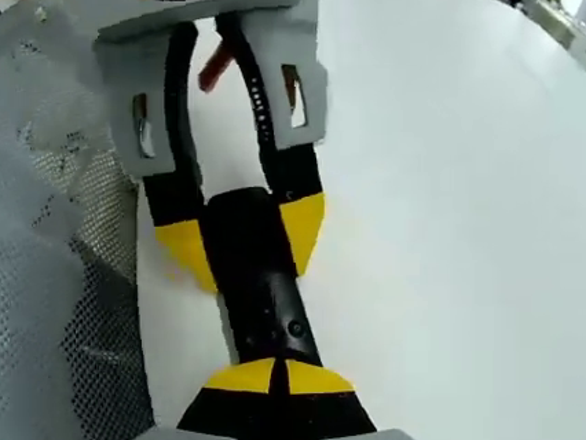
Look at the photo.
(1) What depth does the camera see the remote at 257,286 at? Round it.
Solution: It's 5 inches away.
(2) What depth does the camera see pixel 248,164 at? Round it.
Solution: It's 8 inches away.
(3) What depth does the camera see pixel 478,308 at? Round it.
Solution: It's 6 inches away.
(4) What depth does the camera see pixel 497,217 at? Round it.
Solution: It's 7 inches away.
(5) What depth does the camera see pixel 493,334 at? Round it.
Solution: It's 5 inches away.
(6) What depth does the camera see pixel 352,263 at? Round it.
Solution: It's 6 inches away.
